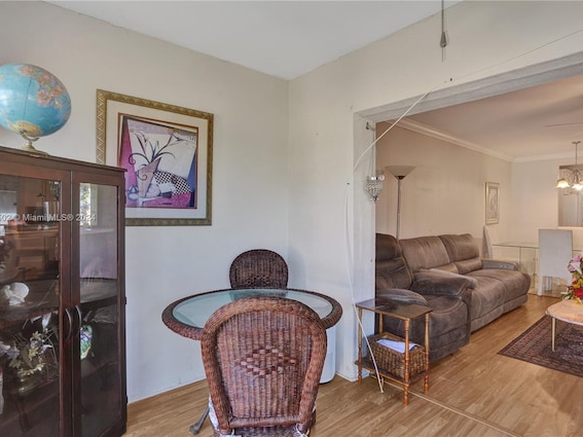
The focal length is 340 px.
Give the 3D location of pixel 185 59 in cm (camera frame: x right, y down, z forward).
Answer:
(-79, -119, 254)

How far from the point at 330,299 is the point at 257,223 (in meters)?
1.12

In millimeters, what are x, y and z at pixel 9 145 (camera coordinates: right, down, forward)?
(-1542, -400, 1871)

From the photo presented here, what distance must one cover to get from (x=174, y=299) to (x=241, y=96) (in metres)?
1.72

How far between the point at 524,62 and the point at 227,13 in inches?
67.1

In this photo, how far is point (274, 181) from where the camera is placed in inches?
122

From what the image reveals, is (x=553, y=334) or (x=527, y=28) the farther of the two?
(x=553, y=334)

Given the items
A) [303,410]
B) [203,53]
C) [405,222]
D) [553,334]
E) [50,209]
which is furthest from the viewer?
[405,222]

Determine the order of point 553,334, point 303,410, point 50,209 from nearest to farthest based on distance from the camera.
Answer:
point 303,410, point 50,209, point 553,334

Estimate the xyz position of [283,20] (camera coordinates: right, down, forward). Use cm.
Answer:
(-5, -128, 219)

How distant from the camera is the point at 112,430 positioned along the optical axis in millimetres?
1883

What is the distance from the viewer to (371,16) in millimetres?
2158

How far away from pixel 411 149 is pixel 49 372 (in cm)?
416

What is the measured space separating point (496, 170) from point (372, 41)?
5202 mm

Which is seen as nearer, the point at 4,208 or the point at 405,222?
the point at 4,208

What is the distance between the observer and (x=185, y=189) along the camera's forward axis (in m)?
2.54

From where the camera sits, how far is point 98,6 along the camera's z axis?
6.69 ft

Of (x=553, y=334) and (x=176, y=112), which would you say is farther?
(x=553, y=334)

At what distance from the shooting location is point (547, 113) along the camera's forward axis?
4.02 metres

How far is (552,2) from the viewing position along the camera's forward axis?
1.65 m

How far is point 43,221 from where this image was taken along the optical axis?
1.55 metres

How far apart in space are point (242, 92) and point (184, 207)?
43.3 inches

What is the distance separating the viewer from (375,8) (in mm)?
2070
